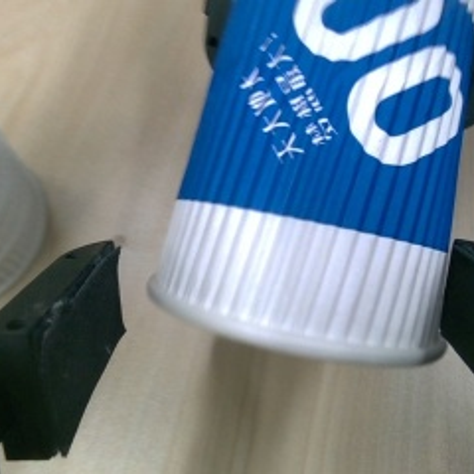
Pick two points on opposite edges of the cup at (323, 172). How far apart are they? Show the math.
True span ≈ 5.6 cm
Edges: (190, 160), (455, 185)
Apparent span = √((455 − 190)² + (185 − 160)²) = 266 px
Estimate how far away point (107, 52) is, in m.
0.224
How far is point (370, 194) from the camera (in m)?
0.081
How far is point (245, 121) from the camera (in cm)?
8.6
